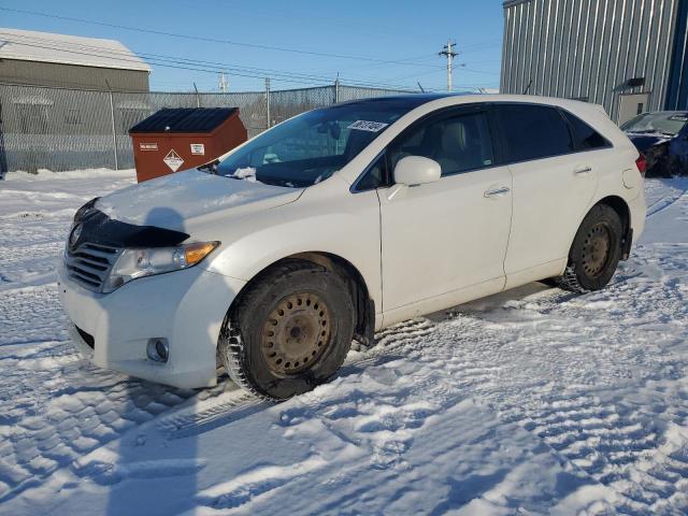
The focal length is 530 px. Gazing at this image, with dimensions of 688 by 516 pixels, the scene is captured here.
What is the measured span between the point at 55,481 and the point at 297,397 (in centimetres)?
118

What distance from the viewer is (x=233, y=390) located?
2.98 metres

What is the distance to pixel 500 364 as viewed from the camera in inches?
126

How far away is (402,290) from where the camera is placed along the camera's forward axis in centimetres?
323

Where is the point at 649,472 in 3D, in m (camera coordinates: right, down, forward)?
(1.31, 0.92, 2.25)

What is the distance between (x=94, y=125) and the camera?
1552 cm

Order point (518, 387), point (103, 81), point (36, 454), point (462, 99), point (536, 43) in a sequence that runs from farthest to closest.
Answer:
point (103, 81)
point (536, 43)
point (462, 99)
point (518, 387)
point (36, 454)

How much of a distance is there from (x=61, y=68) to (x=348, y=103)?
3470cm

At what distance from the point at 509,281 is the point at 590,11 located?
2021cm

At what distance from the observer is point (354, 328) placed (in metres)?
3.08

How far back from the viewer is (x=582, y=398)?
2.82m

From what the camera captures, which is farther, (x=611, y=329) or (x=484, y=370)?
(x=611, y=329)

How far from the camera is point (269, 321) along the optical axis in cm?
275

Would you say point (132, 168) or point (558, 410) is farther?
point (132, 168)

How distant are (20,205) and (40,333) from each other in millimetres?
6698

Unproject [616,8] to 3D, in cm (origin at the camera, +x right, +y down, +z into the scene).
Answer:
(976, -895, 1881)

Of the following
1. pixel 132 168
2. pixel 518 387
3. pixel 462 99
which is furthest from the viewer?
pixel 132 168

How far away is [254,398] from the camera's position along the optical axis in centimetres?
291

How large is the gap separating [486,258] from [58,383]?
9.17 ft

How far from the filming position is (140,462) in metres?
2.35

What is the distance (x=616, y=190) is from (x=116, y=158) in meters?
14.6

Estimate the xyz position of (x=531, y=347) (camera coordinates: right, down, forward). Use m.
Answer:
(1.23, 0.59, 3.45)
